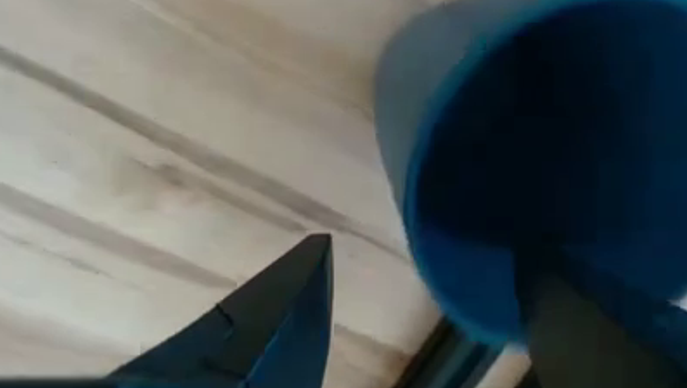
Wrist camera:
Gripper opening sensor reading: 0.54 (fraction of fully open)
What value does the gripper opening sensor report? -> The gripper opening sensor reports 0.54 of fully open.
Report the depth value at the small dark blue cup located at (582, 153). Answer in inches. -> Around 6.4 inches
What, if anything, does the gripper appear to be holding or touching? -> A blue cup-like container
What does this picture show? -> A close-up wrist-camera view of a blue, round, open container held by a dark gripper above a pale wood-grain surface.
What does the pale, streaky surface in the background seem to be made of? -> Wood, or a wood-look material
